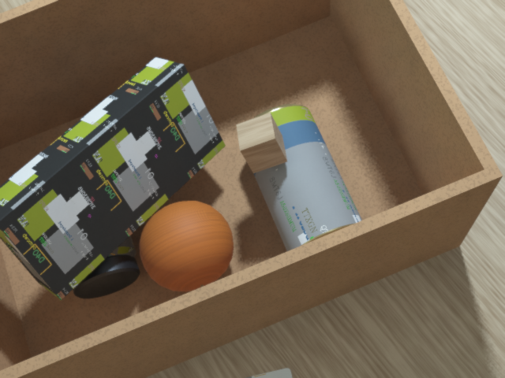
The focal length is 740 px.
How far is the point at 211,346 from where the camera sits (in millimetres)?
602

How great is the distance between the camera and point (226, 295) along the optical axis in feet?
1.537

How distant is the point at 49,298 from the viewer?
64.2 centimetres

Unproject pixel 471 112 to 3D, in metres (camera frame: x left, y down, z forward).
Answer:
(-0.197, -0.069, 0.663)

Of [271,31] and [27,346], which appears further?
[271,31]

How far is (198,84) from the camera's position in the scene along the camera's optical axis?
2.289 feet

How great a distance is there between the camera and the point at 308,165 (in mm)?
589

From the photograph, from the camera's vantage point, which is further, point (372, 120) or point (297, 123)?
point (372, 120)

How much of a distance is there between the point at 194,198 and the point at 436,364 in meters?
0.249

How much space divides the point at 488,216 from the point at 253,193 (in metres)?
0.202

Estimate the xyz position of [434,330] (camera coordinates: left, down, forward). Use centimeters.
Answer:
(-14.8, 11.6, 60.2)

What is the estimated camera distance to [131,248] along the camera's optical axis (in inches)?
24.01

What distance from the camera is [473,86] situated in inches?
26.41

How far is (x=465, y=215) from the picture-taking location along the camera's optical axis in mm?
525

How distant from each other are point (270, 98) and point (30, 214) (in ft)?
0.851

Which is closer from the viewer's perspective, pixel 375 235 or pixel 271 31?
pixel 375 235

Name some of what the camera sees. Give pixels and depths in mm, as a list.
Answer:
- can (304, 182): 583 mm
- cube (261, 142): 561 mm

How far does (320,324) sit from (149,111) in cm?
22.5
